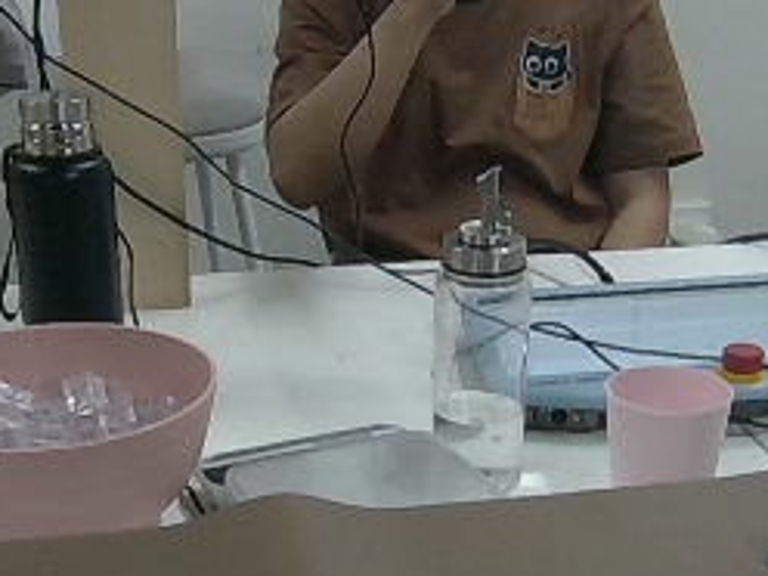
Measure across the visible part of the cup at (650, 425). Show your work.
True span ≈ 6.8 cm
Edges: (608, 425), (726, 425)
Span in the image = 726 − 608 = 118 px
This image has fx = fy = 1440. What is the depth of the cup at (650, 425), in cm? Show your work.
Depth = focal length × true span / span in the image = 1440 × 6.8 / 118 = 83.0 cm
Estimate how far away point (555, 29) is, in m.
1.60
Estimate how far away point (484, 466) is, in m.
0.91
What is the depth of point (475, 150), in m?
1.62
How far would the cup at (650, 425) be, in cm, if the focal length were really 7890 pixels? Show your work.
Depth = focal length × true span / span in the image = 7890 × 6.8 / 118 = 454.7 cm
